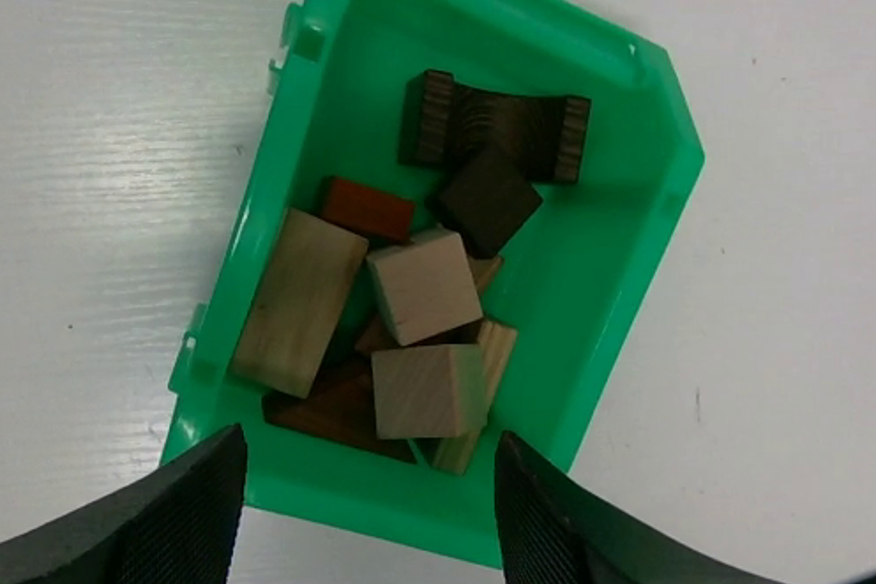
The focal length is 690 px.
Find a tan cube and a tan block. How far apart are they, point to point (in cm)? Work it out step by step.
Tan cube: at (424, 281), depth ≈ 22.3 cm
Tan block: at (315, 260), depth ≈ 22.8 cm
Difference across the image ≈ 3.7 cm
Depth difference = 22.8 - 22.3 = 0.5 cm
Straight-line distance = √(difference across the image² + depth difference²) = √(3.7² + 0.5²) = 3.7 cm
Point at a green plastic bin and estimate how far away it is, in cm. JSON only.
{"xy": [401, 4], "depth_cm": 22.3}
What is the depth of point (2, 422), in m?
0.25
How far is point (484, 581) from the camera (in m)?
0.31
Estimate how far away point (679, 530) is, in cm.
32.6
